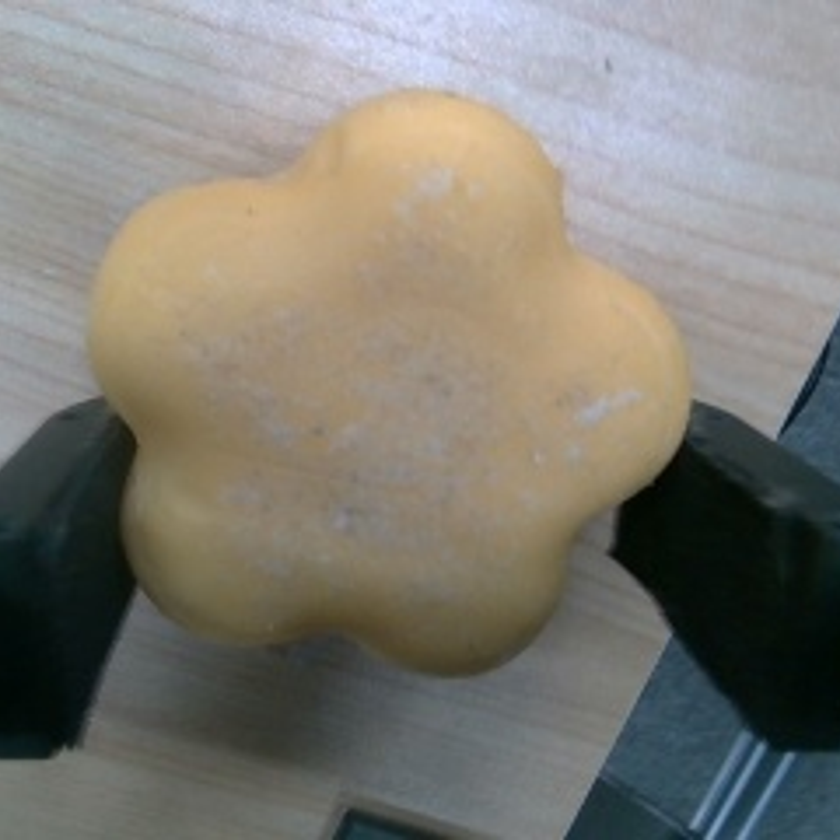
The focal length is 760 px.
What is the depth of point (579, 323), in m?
0.070
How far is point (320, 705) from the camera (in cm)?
12.2
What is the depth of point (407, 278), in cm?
6.8
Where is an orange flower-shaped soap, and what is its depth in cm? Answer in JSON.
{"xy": [390, 376], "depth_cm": 6.9}
